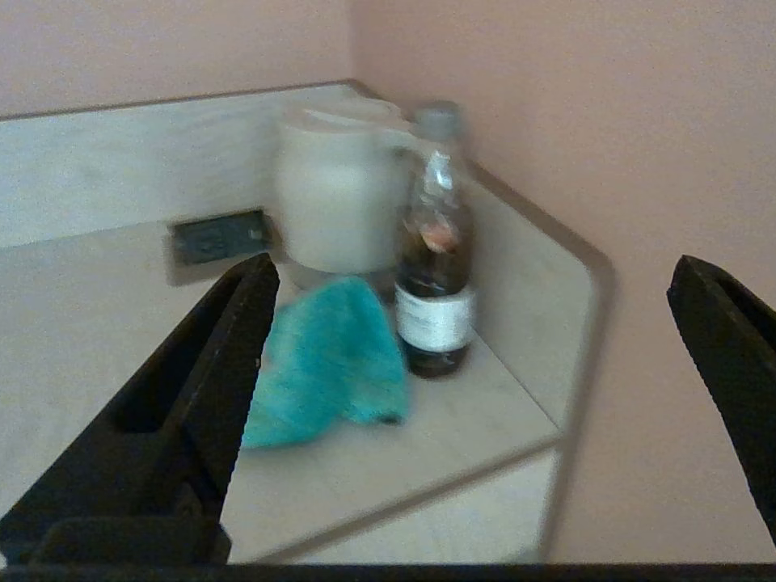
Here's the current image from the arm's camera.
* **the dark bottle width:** 53 mm
